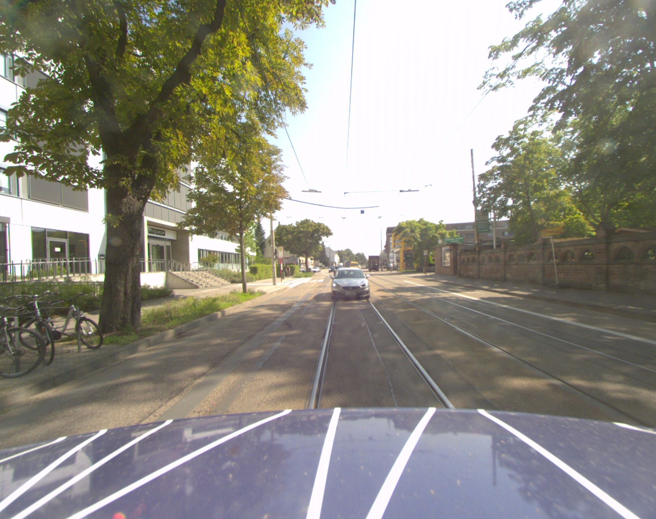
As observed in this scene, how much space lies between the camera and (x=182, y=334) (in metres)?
7.62

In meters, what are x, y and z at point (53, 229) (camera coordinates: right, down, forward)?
(-16.46, -1.79, 17.49)

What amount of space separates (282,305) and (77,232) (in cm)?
1618

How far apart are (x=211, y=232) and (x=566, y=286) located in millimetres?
17462

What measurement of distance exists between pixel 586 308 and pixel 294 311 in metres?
9.99

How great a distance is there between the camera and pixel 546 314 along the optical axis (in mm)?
8459

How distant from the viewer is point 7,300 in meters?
9.09

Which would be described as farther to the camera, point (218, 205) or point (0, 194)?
point (0, 194)

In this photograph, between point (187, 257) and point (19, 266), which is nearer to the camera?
point (19, 266)

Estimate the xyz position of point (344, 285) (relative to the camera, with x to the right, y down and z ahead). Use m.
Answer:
(0.80, 1.21, 13.11)

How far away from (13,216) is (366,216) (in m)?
21.6

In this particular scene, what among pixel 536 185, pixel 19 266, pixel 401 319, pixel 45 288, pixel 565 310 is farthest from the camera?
pixel 536 185

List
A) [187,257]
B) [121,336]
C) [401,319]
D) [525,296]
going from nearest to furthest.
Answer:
[121,336] → [401,319] → [525,296] → [187,257]

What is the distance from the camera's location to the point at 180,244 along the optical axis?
2757cm

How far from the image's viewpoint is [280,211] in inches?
688

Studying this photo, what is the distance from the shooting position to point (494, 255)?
19273mm

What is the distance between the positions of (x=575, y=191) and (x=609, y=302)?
97.6ft

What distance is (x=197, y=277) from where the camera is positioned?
2395 centimetres

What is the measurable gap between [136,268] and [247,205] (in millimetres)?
8834

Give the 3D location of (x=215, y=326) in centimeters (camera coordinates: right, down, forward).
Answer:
(-348, 210, 877)

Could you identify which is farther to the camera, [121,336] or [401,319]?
[401,319]

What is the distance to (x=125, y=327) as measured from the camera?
6.63 metres

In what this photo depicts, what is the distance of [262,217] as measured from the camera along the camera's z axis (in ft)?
48.8
